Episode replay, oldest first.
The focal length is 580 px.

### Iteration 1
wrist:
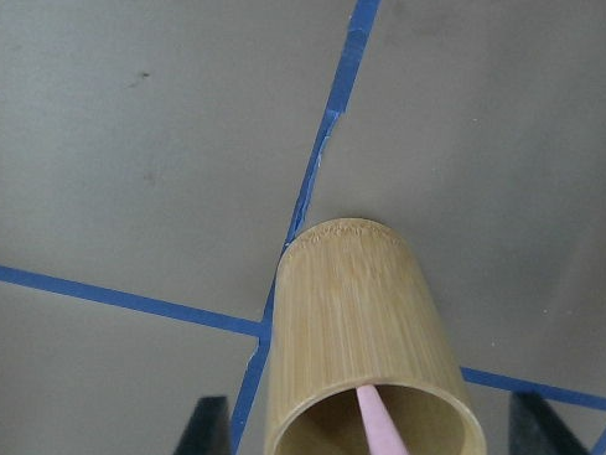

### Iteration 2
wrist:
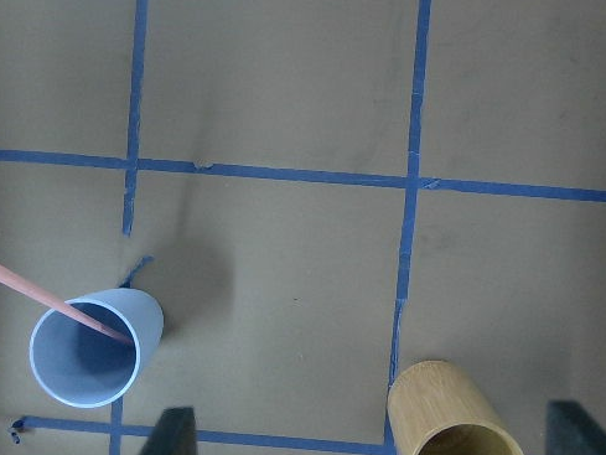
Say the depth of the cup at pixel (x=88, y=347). 48.5 centimetres
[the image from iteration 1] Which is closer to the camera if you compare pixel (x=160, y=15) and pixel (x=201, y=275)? pixel (x=160, y=15)
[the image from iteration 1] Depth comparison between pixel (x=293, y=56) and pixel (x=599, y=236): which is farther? pixel (x=599, y=236)
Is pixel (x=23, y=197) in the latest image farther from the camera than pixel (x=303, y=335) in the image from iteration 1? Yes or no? yes
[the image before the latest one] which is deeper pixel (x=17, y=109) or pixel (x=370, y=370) pixel (x=17, y=109)
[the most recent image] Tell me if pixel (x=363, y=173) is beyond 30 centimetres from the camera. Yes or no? yes
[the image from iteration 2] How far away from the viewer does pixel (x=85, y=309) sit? 48.3 centimetres
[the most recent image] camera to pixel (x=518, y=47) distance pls 47.8 centimetres
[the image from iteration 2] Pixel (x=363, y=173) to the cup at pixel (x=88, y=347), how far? 27.2 centimetres
